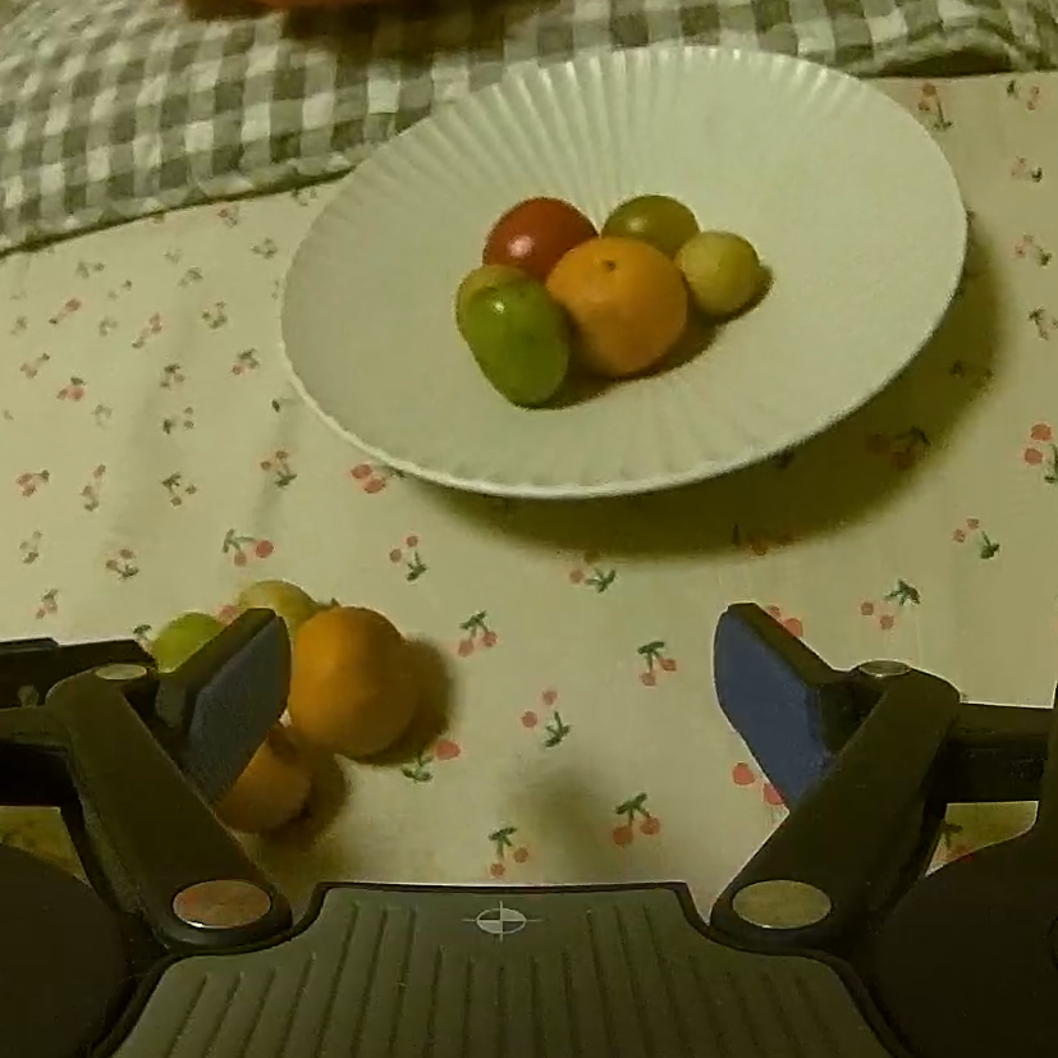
Q1. Distance of the fruit near (349, 663) from the lens in cm? A rough figure will do.
A1. roughly 22 cm

Q2. Determine the distance from the white plate near (775, 149) to the orange near (619, 293). (in cm) A rough figure will do.
A2. roughly 10 cm

Q3. Width of the orange near (619, 293) please. (in cm) A rough figure will do.
A3. roughly 3 cm

Q4. Give me the range from the camera to the orange near (619, 293). (in cm) A rough figure will do.
A4. roughly 27 cm

Q5. Give me the range from the camera to the white plate near (775, 149). (in cm) A rough figure will do.
A5. roughly 32 cm

